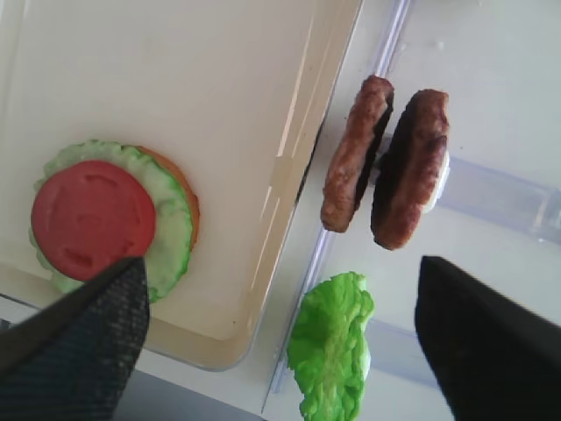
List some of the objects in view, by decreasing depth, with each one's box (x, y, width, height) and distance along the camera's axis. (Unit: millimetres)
brown burger patty: [136, 146, 64, 104], 299 mm
beige plastic tray: [0, 0, 359, 369], 295 mm
red tomato slice: [32, 161, 124, 120], 287 mm
green lettuce leaf: [288, 272, 86, 149], 283 mm
brown burger patty: [321, 75, 73, 157], 206 mm
brown burger patty: [371, 89, 78, 161], 203 mm

